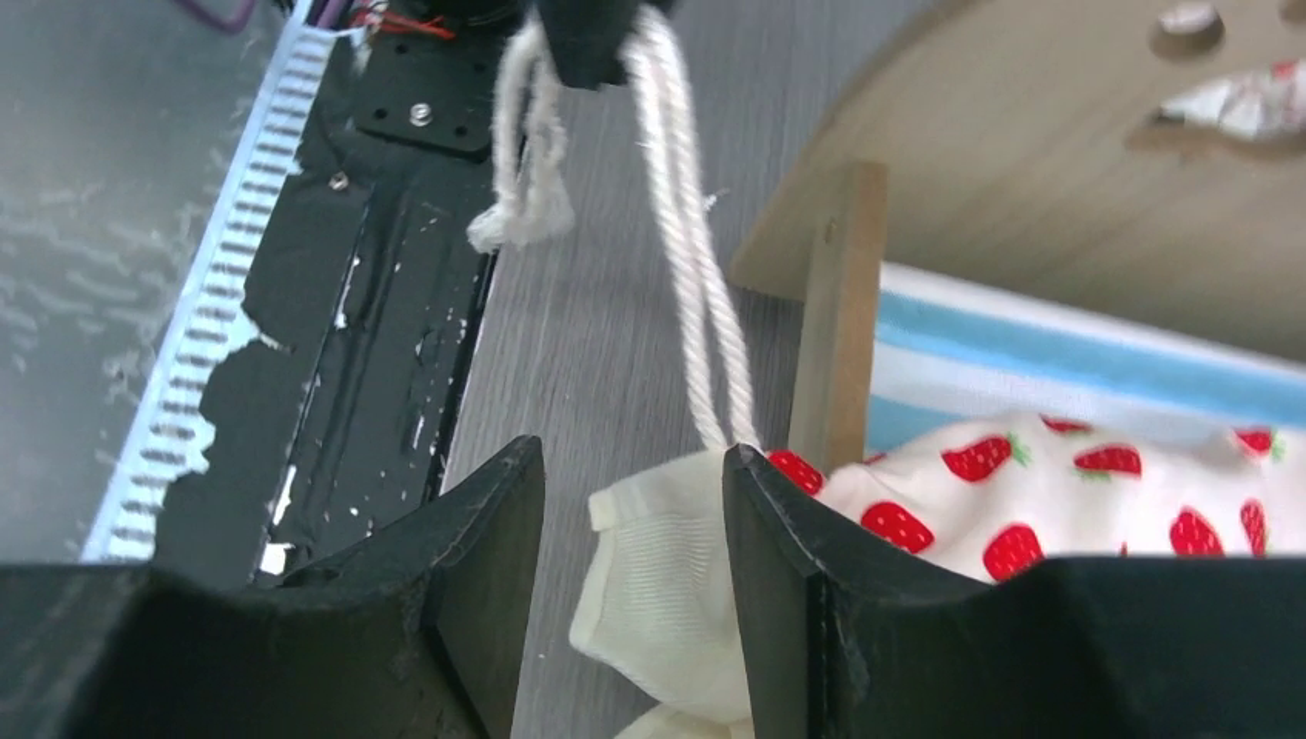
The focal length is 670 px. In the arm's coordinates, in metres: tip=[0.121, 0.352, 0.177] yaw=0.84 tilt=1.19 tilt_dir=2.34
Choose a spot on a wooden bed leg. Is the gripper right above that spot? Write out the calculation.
Wooden bed leg: at (832, 385)
Where the gripper would land: (612, 482)
Gap right in the picture: about 0.068 m
Gap up in the picture: about 0.031 m
Picture right, in the arm's axes = (cos(yaw), sin(yaw)) = (cos(0.84), sin(0.84)) = (0.667, 0.745)
Picture up, in the arm's axes = (-sin(yaw), cos(yaw)) = (-0.745, 0.667)
Move = gap right * picture right + gap up * picture up = 0.068 * (0.667, 0.745) + 0.031 * (-0.745, 0.667) = (0.022, 0.071) m
New position = tip + move = (0.121, 0.352) + (0.022, 0.071) = (0.143, 0.423) m
Distance to move = sqrt(0.022^2 + 0.071^2) = 0.074 m
Lined up (within 0.02 m)? 0.074 >= 0.02, so no
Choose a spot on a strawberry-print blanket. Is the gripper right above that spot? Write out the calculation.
Strawberry-print blanket: at (1018, 488)
Where the gripper would land: (612, 482)
Gap right in the picture: about 0.092 m
Gap up in the picture: about -0.006 m
Picture right, in the arm's axes = (cos(yaw), sin(yaw)) = (cos(0.84), sin(0.84)) = (0.667, 0.745)
Picture up, in the arm's axes = (-sin(yaw), cos(yaw)) = (-0.745, 0.667)
Move = gap right * picture right + gap up * picture up = 0.092 * (0.667, 0.745) + (-0.006) * (-0.745, 0.667) = (0.066, 0.065) m
New position = tip + move = (0.121, 0.352) + (0.066, 0.065) = (0.187, 0.417) m
Distance to move = sqrt(0.066^2 + 0.065^2) = 0.093 m
Lined up (within 0.02 m)? 0.093 >= 0.02, so no
